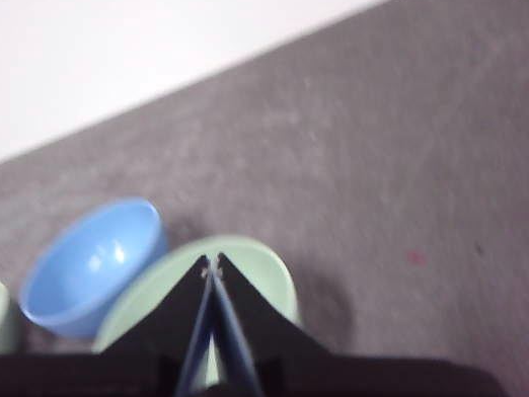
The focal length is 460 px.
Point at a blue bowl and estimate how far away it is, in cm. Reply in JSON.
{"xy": [94, 265], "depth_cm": 46.0}
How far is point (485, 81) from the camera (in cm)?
42.0
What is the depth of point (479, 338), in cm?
24.4
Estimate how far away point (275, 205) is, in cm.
42.0
